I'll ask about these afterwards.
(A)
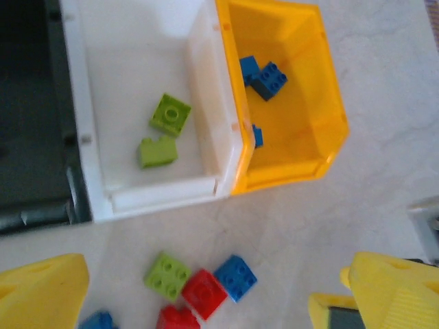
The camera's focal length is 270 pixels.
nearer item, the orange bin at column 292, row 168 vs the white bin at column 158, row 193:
the white bin
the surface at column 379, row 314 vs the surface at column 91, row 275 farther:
the surface at column 91, row 275
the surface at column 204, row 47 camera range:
0.246 meters
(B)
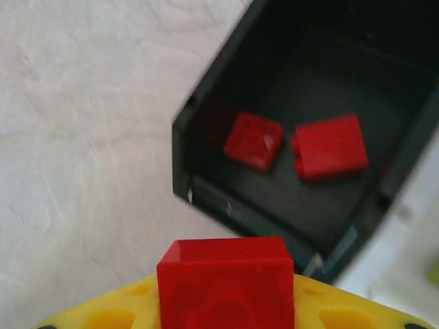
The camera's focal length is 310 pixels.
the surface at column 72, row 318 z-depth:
0.065 meters
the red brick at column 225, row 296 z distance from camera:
0.069 meters
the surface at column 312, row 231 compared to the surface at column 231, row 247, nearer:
the surface at column 231, row 247
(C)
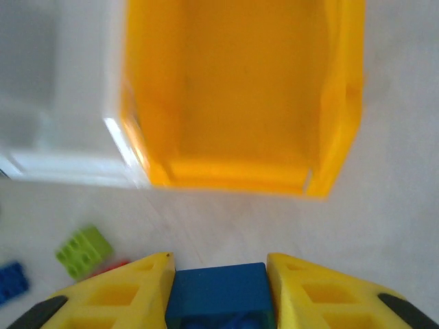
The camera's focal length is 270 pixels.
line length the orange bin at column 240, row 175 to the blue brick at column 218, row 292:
0.101 meters
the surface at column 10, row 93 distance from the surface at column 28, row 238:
0.132 meters
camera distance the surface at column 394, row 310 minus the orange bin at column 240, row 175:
-0.117 meters
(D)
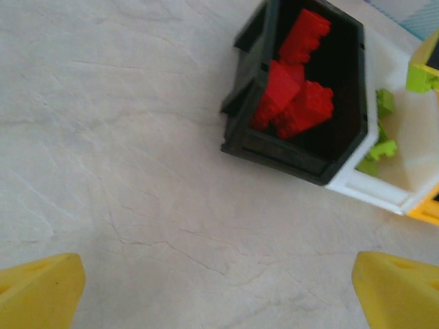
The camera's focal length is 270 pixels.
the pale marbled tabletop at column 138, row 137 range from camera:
0.237 meters
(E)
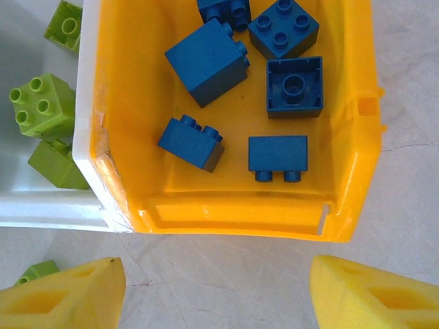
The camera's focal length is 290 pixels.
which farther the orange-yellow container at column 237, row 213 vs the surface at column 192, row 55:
the surface at column 192, row 55
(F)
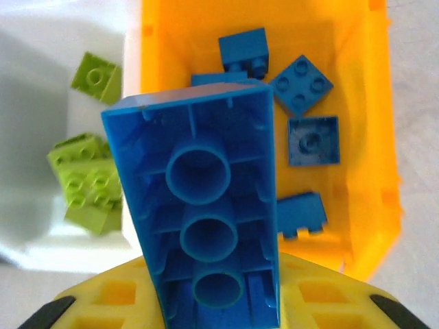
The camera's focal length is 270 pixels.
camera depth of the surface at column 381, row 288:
0.184 meters
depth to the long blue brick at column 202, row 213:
0.065 meters
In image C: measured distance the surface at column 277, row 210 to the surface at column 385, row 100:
0.112 meters
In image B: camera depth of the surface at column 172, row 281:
0.069 meters
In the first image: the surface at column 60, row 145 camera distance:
0.179 meters
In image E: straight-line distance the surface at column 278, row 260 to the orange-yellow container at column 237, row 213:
0.055 meters
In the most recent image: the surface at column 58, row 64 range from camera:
0.229 meters
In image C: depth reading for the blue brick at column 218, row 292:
0.077 meters
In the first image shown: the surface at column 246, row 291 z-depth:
0.264 meters
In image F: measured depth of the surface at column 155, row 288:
0.069 meters
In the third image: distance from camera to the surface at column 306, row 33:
0.198 meters
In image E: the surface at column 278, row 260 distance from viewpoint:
0.182 meters
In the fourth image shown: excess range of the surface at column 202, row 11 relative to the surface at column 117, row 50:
0.056 meters
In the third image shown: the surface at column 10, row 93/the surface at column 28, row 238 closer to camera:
the surface at column 10, row 93
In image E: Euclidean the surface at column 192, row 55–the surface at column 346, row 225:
0.127 meters
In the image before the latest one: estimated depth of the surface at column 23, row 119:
0.179 meters
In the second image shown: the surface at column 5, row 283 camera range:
0.288 meters
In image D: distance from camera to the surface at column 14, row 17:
0.221 meters
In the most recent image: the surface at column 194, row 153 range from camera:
0.070 meters
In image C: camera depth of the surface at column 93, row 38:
0.228 meters
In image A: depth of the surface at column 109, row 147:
0.255 meters
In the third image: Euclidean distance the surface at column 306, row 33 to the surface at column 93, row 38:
0.175 meters
